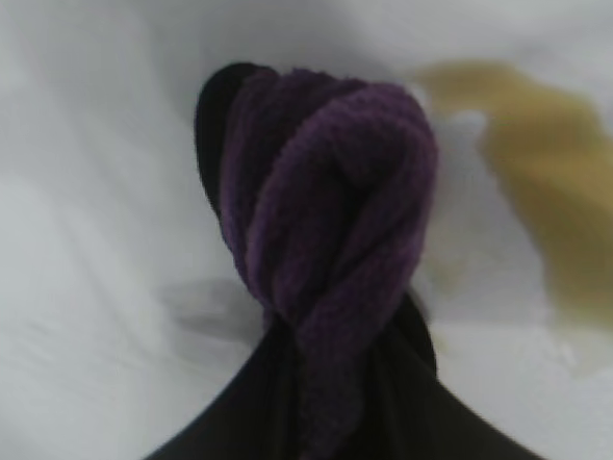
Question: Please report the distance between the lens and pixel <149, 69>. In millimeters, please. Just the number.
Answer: 135

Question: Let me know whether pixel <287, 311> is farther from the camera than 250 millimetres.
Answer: no

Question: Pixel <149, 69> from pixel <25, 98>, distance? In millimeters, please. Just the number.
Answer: 45

